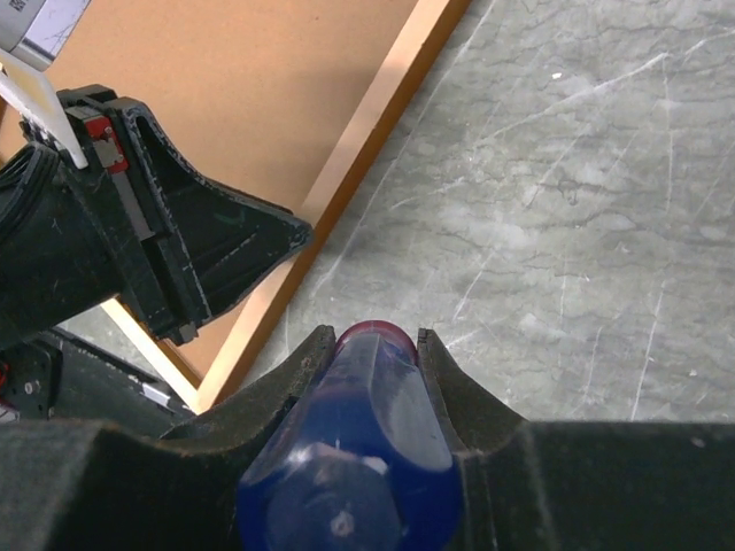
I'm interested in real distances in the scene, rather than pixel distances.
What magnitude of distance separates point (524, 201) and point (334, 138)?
0.112 metres

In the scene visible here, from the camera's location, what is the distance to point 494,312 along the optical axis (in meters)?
0.259

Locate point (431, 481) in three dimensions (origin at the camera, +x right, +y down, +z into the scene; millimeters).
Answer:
(8, 25, 61)

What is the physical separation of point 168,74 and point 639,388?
1.127ft

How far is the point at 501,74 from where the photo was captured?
24.6cm

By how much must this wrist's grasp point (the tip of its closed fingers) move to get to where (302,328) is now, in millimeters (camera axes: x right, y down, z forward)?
(-44, 16, 171)

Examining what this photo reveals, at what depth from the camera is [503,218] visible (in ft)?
0.827

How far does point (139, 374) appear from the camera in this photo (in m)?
0.404

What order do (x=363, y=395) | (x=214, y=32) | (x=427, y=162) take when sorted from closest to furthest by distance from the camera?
(x=363, y=395), (x=427, y=162), (x=214, y=32)

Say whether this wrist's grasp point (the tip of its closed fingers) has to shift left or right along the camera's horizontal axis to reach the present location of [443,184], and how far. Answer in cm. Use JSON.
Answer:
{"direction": "right", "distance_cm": 3.8}

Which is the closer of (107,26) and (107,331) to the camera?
(107,26)

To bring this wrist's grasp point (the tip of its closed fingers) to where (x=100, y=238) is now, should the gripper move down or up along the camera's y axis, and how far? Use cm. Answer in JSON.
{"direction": "up", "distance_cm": 3.2}

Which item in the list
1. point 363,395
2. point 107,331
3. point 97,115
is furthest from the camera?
point 107,331

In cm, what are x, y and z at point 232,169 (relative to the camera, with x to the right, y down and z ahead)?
(-8.5, -6.8, 32.2)

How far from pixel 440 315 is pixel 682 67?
163 mm

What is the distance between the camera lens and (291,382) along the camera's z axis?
0.321 ft

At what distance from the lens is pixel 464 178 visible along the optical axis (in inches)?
10.24

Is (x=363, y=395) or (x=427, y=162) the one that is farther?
(x=427, y=162)

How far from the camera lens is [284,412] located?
8.4 centimetres

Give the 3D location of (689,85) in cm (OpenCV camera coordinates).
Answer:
(14.1, -8.3, 20.7)

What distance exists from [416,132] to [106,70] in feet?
0.820

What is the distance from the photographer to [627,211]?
0.224 meters

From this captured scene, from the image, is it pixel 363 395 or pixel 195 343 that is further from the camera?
pixel 195 343

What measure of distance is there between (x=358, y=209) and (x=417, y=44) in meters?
0.094

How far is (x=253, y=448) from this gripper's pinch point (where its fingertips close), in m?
0.086

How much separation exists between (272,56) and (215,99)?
0.167 ft

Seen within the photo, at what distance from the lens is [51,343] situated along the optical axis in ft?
1.479
